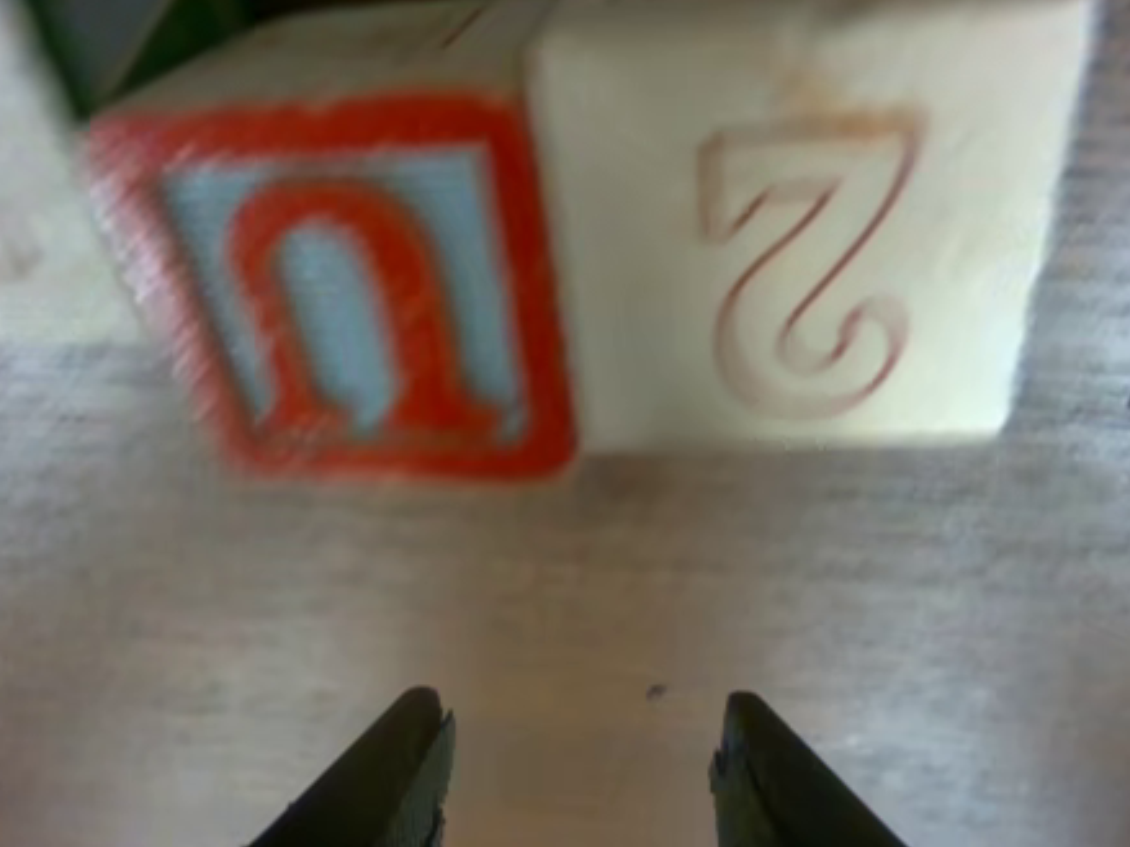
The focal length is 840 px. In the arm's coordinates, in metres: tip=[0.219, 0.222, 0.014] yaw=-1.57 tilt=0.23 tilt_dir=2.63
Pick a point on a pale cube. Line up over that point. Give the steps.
Pale cube: at (817, 225)
Spot straight below the gripper: (599, 569)
Gap right in the image ≈ 0.016 m
Gap up in the image ≈ 0.064 m
Image right, in the arm's axes = (cos(yaw), sin(yaw)) = (cos(-1.57), sin(-1.57)) = (0.001, -1.000)
Image up, in the arm's axes = (-sin(yaw), cos(yaw)) = (1.000, 0.001)
Move = gap right × image right + gap up × image up = 0.016 × (0.001, -1.000) + 0.064 × (1.000, 0.001) = (0.064, -0.016) m
Target = tip + move = (0.219, 0.222) + (0.064, -0.016) = (0.283, 0.206) m
Distance to move = √(0.064² + (-0.016)²) = 0.066 m
Lined up before the move (within 0.02 m)? 0.066 ≥ 0.02, so no
